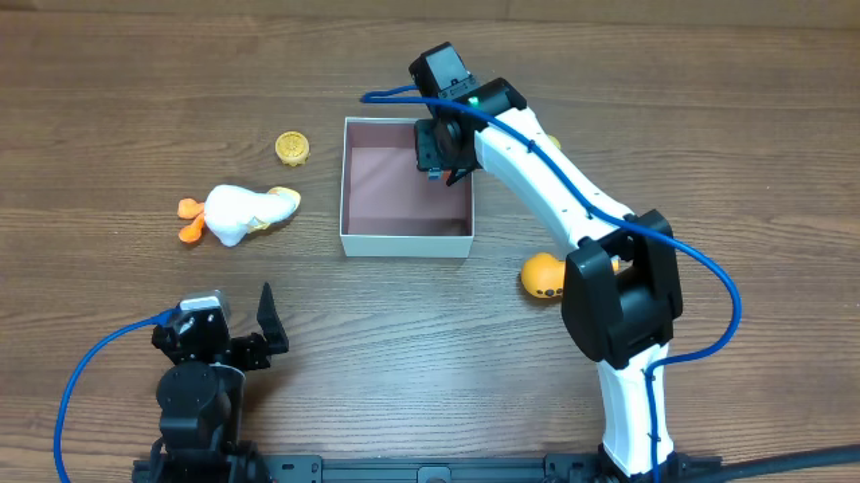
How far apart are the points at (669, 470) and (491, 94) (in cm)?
46.1
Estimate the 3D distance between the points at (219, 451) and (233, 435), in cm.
3.6
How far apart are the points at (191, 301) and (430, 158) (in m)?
0.36
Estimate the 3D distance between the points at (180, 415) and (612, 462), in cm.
47.0
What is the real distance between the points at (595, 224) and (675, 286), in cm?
9.2
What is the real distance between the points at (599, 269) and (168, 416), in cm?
41.0
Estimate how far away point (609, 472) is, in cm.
71.6
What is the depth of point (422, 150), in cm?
80.8
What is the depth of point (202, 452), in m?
0.60
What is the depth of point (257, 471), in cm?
69.7
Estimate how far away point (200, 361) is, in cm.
60.3
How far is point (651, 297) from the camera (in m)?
0.54
